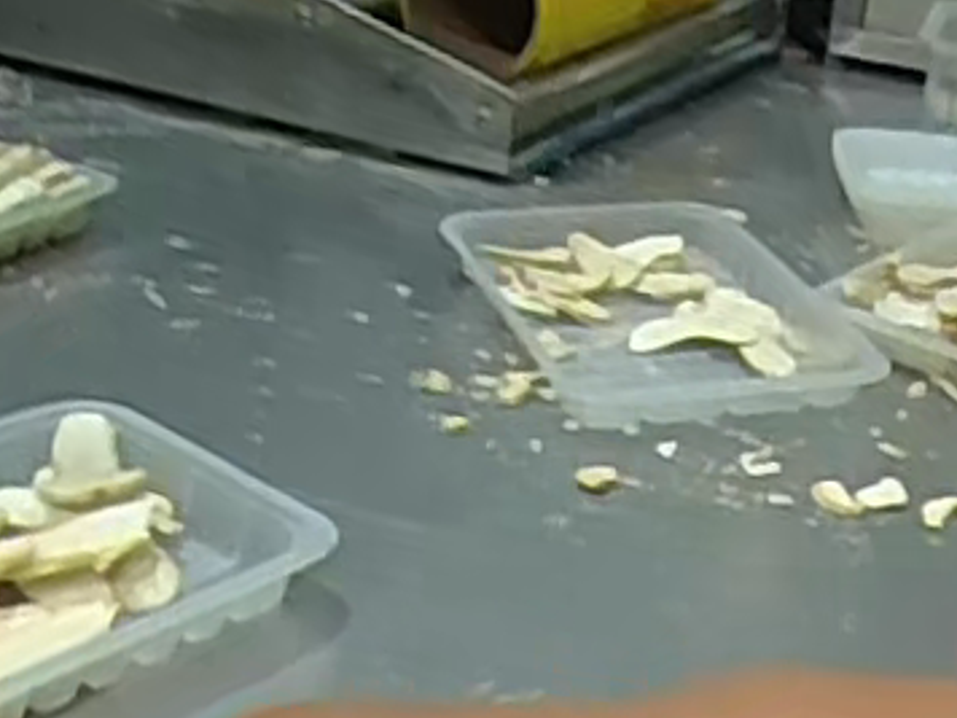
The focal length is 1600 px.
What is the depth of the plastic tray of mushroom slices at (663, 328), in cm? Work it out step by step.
Edge pixels: (441, 225), (887, 373)
Real span ≈ 19.5 cm
Span in pixels = √((887 − 441)² + (373 − 225)²) = 470 px
Depth = focal length × real span ÷ span in pixels = 1600 × 19.5 ÷ 470 = 66.4 cm
